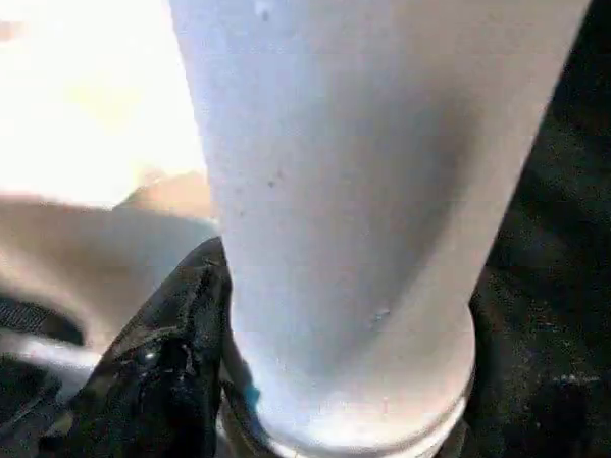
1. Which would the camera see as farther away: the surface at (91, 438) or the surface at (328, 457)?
surface at (328, 457)
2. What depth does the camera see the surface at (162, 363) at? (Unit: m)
0.067
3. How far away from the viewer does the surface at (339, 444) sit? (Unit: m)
0.077
